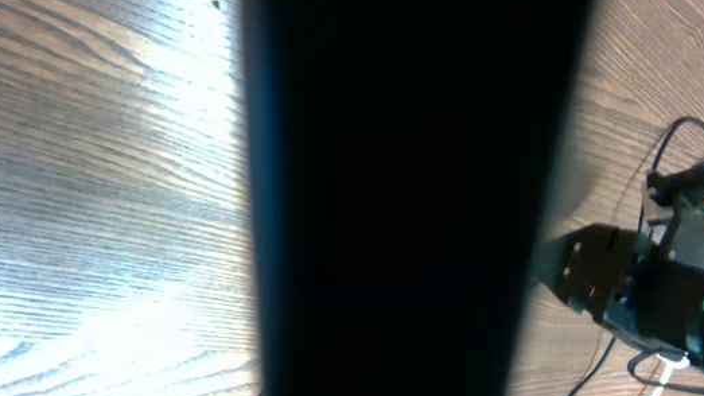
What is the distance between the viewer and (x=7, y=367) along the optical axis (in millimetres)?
212

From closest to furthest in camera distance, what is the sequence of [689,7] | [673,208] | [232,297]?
[232,297], [673,208], [689,7]

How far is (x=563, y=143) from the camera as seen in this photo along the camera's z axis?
374 millimetres

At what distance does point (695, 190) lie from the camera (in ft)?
1.089

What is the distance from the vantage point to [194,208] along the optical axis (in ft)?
0.764

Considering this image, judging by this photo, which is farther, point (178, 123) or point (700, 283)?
point (700, 283)

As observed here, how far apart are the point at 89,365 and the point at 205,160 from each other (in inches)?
5.02

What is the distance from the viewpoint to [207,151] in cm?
22.6

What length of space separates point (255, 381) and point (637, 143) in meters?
0.412

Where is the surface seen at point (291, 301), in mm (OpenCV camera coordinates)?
(-39, 64, 276)

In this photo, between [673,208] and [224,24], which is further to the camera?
[673,208]

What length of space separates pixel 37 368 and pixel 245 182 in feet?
0.465

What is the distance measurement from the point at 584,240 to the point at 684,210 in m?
0.071

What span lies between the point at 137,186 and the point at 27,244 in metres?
0.055

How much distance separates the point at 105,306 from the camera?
0.742ft

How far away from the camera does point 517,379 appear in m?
0.465

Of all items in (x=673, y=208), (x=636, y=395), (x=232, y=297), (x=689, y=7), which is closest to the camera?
(x=232, y=297)

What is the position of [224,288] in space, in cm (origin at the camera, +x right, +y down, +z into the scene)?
(-7.6, 5.4, 25.8)

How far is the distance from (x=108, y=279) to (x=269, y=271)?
0.288 feet

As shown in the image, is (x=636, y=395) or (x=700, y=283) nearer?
(x=700, y=283)

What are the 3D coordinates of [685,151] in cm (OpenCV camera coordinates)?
(36.7, -5.2, 48.9)

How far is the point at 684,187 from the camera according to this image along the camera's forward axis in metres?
0.332

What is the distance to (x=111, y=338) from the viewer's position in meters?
0.233
